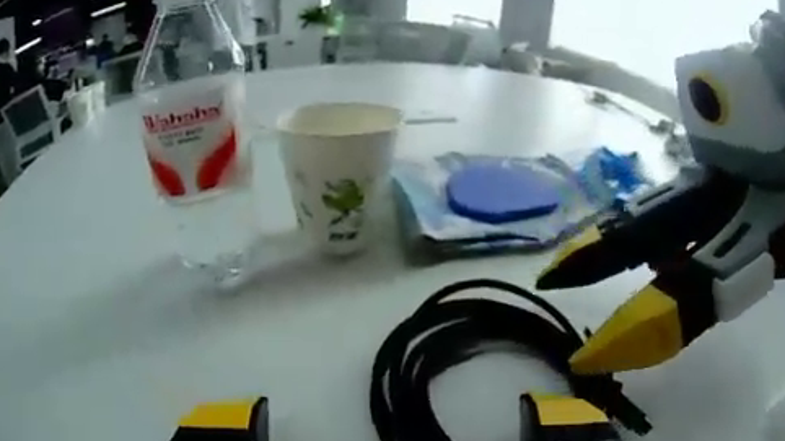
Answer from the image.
- Which way, right or left in the camera's view, would the blue lid move if kicked on the side turned away from the paper cup?
- left
- As a shutter curtain closes across the frame starting from the right, which is hidden last, the blue lid or the paper cup?
- the paper cup
